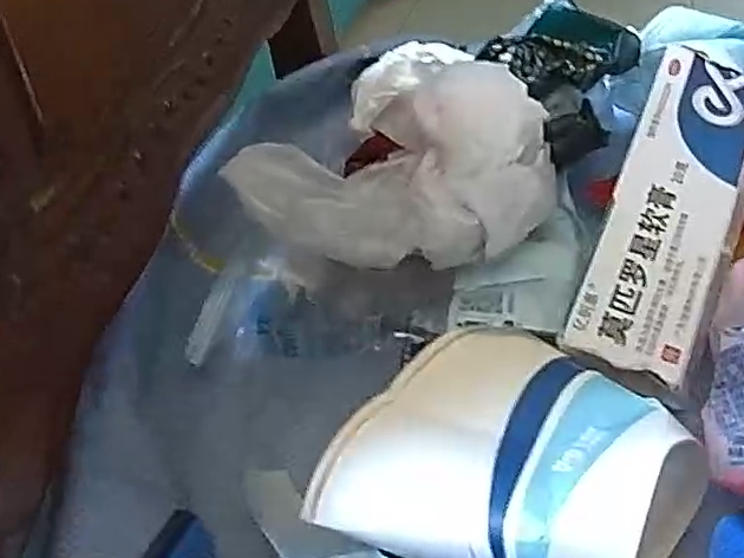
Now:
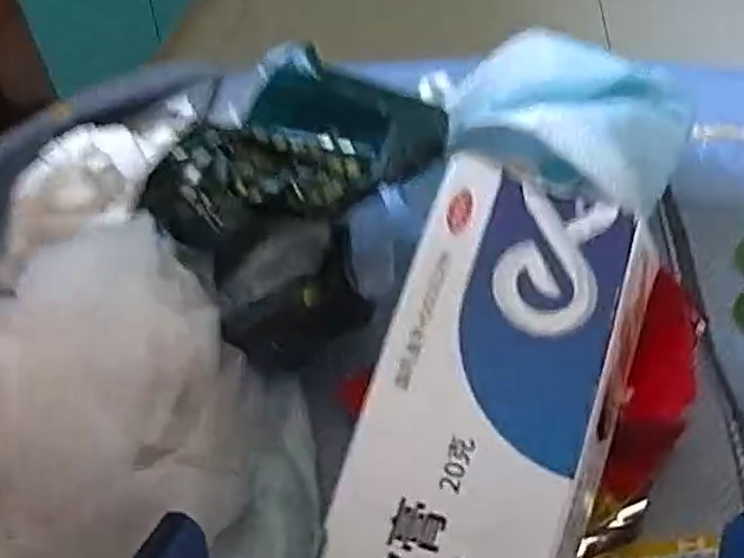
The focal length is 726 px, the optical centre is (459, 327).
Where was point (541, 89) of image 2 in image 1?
[690, 32]
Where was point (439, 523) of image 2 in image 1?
[672, 196]
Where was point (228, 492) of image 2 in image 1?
[549, 196]
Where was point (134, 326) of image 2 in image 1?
[513, 96]
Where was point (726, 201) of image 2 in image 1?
out of view
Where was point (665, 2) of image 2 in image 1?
out of view
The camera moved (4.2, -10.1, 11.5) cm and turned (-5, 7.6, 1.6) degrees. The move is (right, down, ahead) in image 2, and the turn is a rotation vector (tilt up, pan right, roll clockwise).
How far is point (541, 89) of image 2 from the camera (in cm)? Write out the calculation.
Same point in image 1: (690, 32)
Lens distortion: too large to triangulate
Depth ≈ 18.2 cm
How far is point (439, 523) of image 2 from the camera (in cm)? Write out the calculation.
Same point in image 1: (672, 196)
Lens distortion: too large to triangulate
Depth ≈ 12.4 cm
